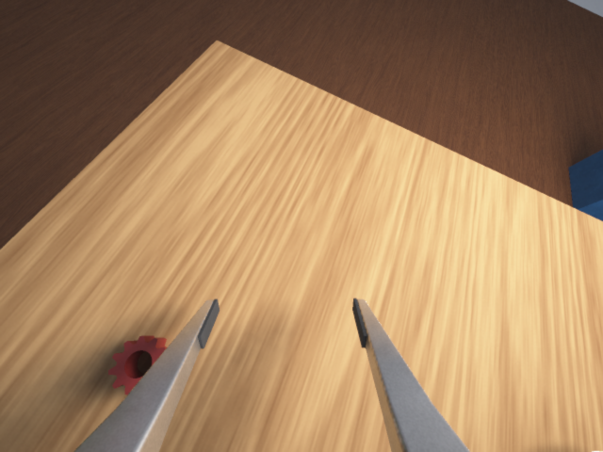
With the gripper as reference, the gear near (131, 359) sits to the left.
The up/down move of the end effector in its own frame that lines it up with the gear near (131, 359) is 24 millimeters down.
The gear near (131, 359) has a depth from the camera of 136 millimeters.
